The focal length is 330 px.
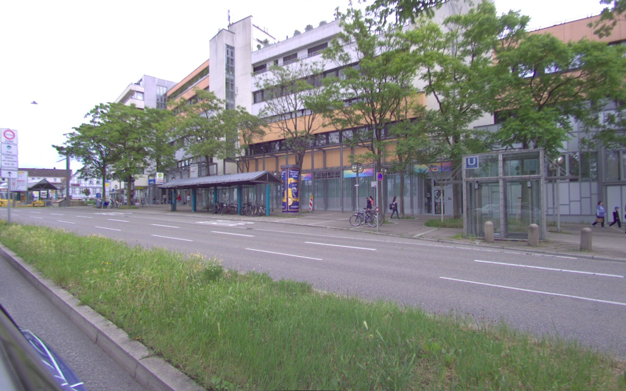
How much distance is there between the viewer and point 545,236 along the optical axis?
12.1 meters

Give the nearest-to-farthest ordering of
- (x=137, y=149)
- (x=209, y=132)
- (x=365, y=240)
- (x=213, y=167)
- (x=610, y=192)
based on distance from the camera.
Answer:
(x=365, y=240), (x=610, y=192), (x=209, y=132), (x=137, y=149), (x=213, y=167)

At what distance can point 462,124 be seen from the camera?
71.6ft

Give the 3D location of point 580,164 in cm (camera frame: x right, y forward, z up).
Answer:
(1849, 2211, 196)

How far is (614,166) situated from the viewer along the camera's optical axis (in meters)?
21.9

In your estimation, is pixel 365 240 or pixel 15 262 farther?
pixel 365 240

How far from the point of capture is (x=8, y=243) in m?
8.94

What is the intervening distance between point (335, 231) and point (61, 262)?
1312 centimetres

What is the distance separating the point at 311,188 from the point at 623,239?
23127 millimetres

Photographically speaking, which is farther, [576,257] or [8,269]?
[576,257]

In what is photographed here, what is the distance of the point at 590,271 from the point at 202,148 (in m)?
30.8

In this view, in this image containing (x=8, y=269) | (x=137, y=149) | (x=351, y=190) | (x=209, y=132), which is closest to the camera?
(x=8, y=269)

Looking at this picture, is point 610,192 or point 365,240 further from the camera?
point 610,192

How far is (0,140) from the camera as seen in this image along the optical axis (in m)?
13.1

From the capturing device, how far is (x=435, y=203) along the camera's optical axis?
1117 inches

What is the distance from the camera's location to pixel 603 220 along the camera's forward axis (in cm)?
1901

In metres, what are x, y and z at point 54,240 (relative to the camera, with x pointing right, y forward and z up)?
(-6.91, 8.88, -1.21)

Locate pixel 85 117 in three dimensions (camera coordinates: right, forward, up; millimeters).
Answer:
(-25999, 38062, 8774)

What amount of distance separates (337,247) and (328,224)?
9404 millimetres

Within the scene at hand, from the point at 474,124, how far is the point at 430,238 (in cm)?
1904

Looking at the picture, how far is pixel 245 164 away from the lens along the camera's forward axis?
4198 centimetres

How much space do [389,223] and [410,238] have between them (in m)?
6.54

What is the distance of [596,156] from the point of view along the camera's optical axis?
24144 mm
